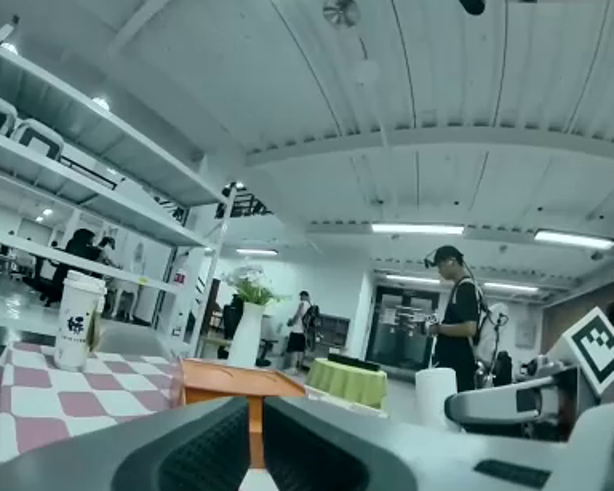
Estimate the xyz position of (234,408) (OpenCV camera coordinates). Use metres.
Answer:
(-0.027, 0.066, 0.081)

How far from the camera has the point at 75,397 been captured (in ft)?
0.708

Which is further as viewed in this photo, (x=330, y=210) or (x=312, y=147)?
(x=330, y=210)

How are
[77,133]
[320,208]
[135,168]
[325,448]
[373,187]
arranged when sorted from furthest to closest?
[320,208] → [373,187] → [135,168] → [77,133] → [325,448]

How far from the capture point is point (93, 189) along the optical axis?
3.204ft

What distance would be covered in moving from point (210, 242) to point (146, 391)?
1543mm

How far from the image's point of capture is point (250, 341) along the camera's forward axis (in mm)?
723

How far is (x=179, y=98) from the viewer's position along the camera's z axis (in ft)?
6.682

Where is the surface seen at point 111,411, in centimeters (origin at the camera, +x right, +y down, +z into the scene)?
(-28.0, 24.4, 22.9)

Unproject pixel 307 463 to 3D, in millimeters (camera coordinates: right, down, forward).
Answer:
(4, 71, 62)

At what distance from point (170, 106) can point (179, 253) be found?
4.820 ft

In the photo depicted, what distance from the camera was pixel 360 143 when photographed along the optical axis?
7.786ft

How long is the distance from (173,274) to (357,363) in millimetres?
1796

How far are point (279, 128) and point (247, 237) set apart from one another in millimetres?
2963

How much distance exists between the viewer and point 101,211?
1.368 m

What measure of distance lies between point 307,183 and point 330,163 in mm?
530

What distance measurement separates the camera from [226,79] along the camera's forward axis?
1945 millimetres

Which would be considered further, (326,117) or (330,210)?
(330,210)

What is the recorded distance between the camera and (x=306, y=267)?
4.976m

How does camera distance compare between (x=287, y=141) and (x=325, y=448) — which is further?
(x=287, y=141)

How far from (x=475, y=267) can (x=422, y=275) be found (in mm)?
1197

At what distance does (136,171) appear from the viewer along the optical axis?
162.3 cm

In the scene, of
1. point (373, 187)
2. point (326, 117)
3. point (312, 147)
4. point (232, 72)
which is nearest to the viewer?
point (232, 72)
